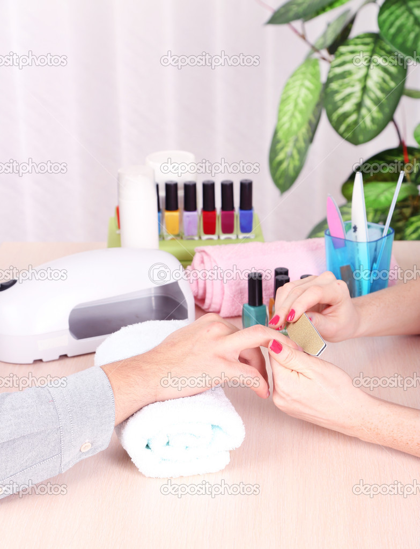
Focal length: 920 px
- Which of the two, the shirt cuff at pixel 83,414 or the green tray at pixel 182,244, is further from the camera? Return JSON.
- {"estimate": "green tray"}
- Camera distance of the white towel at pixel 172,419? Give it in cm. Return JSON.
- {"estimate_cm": 90.0}
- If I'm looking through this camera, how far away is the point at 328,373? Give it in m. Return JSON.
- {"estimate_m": 0.941}
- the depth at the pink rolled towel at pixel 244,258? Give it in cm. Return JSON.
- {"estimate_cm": 118.0}
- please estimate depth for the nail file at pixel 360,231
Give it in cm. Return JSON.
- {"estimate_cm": 112.7}
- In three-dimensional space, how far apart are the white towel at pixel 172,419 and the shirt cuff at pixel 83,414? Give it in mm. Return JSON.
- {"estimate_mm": 88}
